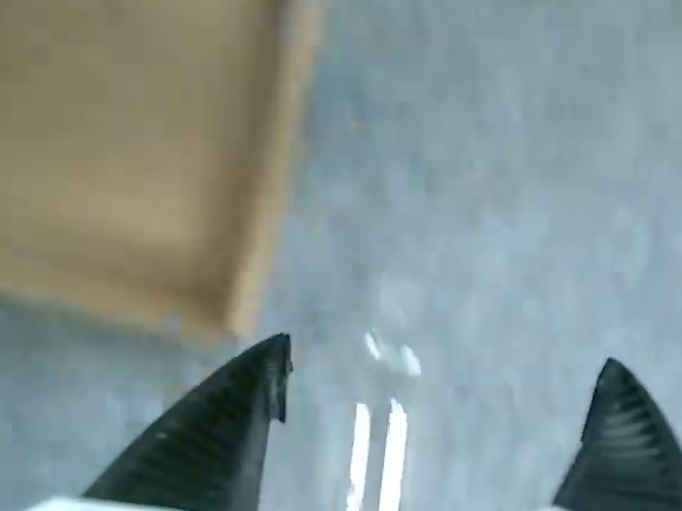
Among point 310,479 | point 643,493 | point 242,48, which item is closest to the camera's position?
point 643,493

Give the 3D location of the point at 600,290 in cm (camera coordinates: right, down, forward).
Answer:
(10.6, 1.4, 21.7)

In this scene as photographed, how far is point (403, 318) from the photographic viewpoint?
21.2 centimetres

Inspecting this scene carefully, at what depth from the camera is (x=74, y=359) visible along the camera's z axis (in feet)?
0.672

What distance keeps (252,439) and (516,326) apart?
14.9cm

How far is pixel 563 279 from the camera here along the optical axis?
0.707ft

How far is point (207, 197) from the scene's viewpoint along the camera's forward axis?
199 mm

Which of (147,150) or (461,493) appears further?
(461,493)

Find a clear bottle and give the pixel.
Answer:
(377, 446)

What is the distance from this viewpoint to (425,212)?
0.208 metres

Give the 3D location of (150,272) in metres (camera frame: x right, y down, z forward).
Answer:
(-0.072, 0.006, 0.201)

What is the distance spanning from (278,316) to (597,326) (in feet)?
0.430

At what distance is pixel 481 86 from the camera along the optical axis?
0.203m

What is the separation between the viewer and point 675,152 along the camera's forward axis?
0.213m

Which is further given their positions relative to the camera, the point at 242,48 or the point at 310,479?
the point at 310,479

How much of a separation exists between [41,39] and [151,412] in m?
0.143

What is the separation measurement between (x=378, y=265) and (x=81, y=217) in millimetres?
112

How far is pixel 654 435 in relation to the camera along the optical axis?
8.9 centimetres
